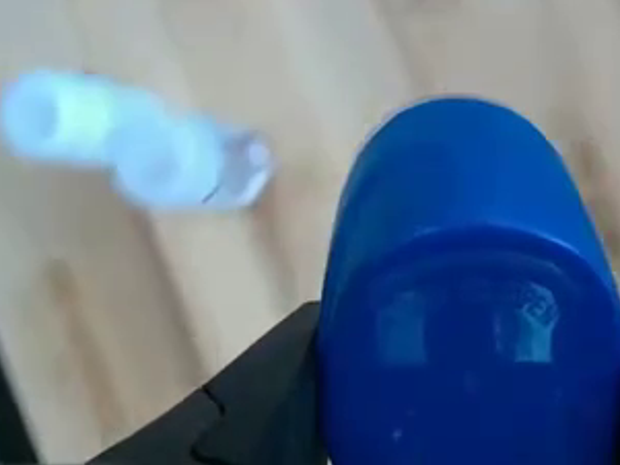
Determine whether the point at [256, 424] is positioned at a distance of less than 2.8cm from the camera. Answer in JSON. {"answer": false}
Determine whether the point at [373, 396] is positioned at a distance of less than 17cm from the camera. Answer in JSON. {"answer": true}
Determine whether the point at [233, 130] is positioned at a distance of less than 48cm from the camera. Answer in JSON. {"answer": true}
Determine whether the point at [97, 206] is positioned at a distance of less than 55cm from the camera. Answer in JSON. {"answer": true}
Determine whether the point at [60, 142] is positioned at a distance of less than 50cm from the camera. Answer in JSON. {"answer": true}
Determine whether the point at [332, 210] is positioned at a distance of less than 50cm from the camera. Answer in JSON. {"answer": true}
